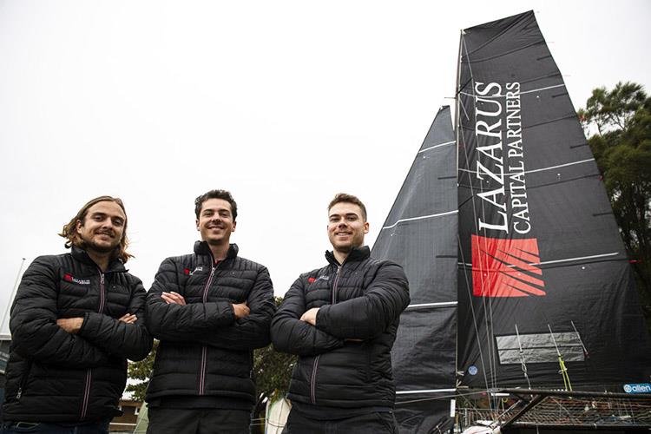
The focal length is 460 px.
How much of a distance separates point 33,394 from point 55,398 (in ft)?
0.34

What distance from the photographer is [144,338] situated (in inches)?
101

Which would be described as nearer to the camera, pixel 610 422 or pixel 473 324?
pixel 610 422

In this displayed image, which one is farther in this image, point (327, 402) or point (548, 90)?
point (548, 90)

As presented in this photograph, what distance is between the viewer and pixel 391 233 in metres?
8.32

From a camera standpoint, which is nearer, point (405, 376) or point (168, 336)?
point (168, 336)

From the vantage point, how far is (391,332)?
2.67 meters

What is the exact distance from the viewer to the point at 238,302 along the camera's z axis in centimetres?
285

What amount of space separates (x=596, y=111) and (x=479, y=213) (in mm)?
11933

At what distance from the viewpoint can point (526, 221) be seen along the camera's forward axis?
8.23m

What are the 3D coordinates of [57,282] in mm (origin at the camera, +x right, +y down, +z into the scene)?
(-1482, 363, 2555)

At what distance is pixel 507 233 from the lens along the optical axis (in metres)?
8.19

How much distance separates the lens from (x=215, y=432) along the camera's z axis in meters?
2.38

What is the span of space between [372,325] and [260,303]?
0.75 m

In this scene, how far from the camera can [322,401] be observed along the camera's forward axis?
7.86 ft

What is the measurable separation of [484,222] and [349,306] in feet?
21.4

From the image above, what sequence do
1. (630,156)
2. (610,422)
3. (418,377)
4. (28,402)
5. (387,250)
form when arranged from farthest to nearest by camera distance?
(630,156) > (387,250) > (418,377) > (610,422) > (28,402)

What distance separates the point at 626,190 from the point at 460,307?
1023 cm

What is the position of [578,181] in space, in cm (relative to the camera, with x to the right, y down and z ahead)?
(465, -65, 849)

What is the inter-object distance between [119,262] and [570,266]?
715cm

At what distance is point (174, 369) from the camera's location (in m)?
2.52

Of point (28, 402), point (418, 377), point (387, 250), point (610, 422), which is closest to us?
point (28, 402)

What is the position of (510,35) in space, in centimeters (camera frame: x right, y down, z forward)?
(416, -408, 1037)
